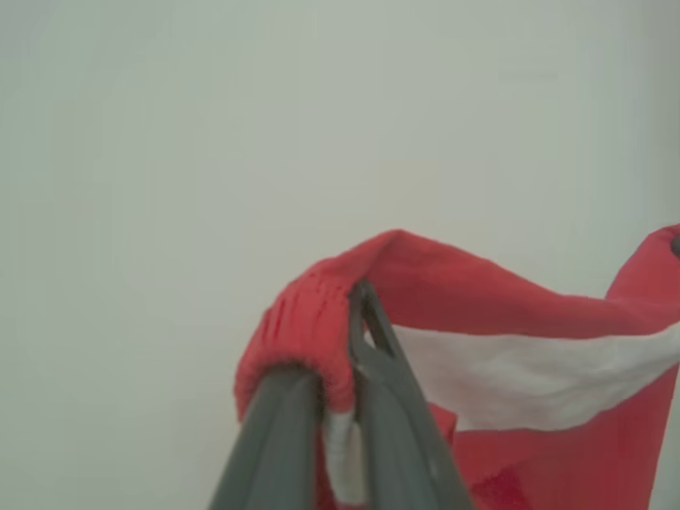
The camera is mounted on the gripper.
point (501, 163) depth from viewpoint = 0.44 m
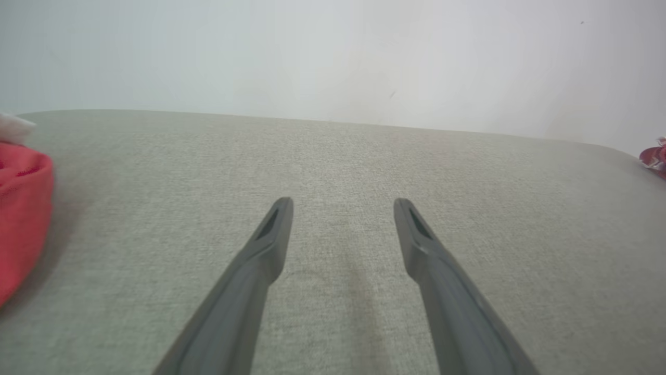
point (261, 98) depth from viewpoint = 0.46 m
